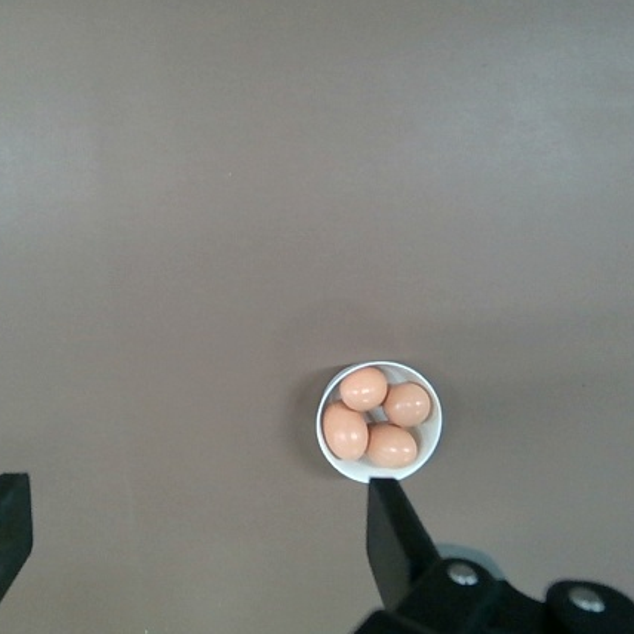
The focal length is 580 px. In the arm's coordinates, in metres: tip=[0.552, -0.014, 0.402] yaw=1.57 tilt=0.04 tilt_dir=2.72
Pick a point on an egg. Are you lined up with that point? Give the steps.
Egg: pixel (345, 427)
Spot straight below the gripper: (220, 310)
Offset right in the image ≈ 0.115 m
Offset up in the image ≈ -0.105 m
Image right, in the arm's axes = (cos(yaw), sin(yaw)) = (cos(1.57), sin(1.57)) = (0.001, 1.000)
Image up, in the arm's axes = (-sin(yaw), cos(yaw)) = (-1.000, 0.001)
Move = offset right × image right + offset up × image up = 0.115 × (0.001, 1.000) + (-0.105) × (-1.000, 0.001) = (0.105, 0.115) m
Goal = tip + move = (0.552, -0.014) + (0.105, 0.115) = (0.657, 0.101) m
Length of the move = √(0.105² + 0.115²) = 0.156 m
Lined up (within 0.02 m)? 0.156 ≥ 0.02, so no
